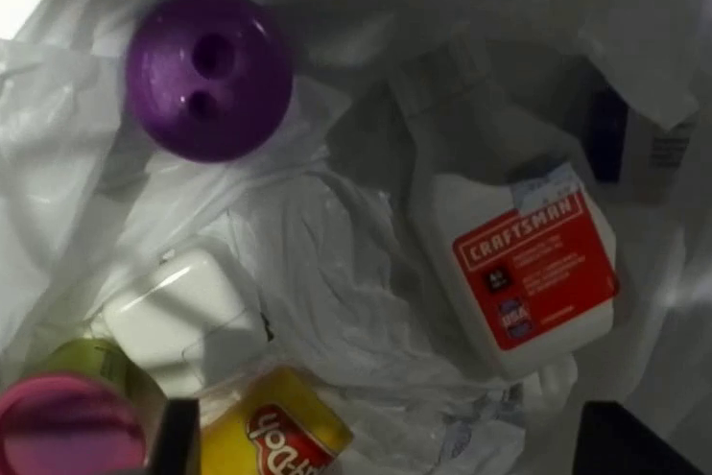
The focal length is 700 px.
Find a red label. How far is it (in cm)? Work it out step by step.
Location: (534, 262)
Edges: (476, 296), (599, 237)
Size in the image = √((599 − 476)² + (296 − 237)²) = 136 px
True size ≈ 4.4 cm
Depth = focal length × true size ÷ size in the image = 700 × 4.4 ÷ 136 = 22.6 cm
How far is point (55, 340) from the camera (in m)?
0.251
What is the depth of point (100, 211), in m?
0.244
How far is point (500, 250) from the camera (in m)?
0.231
